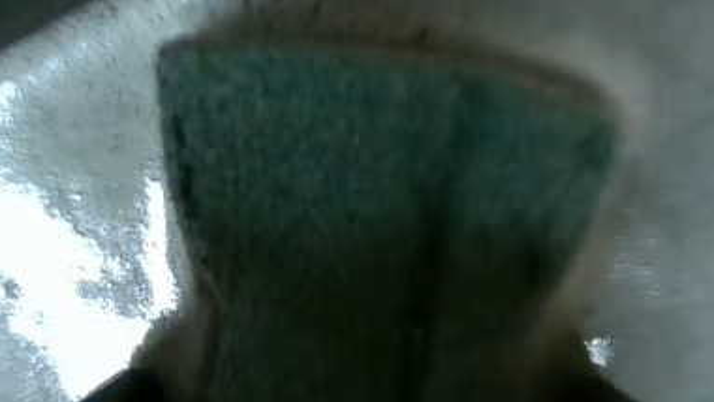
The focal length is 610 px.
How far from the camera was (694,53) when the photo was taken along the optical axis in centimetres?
8.1

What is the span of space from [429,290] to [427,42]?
0.108 ft

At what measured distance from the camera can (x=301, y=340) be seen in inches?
2.97

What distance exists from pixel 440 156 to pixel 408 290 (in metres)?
0.017

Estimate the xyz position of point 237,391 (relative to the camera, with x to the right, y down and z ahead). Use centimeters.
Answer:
(-1.5, 2.4, 7.8)

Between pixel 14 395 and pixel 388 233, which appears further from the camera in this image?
pixel 14 395

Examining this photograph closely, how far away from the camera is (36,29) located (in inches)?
3.19

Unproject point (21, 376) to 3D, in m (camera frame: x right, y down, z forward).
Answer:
(-0.053, 0.028, 0.096)

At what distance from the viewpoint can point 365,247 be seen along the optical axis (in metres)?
0.073

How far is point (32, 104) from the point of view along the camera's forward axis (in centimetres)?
8.5

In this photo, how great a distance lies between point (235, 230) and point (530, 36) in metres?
0.046

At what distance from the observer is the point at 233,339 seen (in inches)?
2.99

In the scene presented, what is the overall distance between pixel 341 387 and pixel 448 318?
1.6 cm

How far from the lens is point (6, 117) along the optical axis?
86 millimetres

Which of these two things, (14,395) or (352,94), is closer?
(352,94)

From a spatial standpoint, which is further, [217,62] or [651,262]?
[651,262]

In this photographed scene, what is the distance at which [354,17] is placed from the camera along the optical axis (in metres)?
0.081

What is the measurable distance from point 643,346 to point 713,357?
11 mm

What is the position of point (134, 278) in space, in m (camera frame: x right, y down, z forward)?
(-0.033, 0.012, 0.092)

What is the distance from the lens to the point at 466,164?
0.072m

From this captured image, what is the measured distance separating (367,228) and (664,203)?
0.045 m
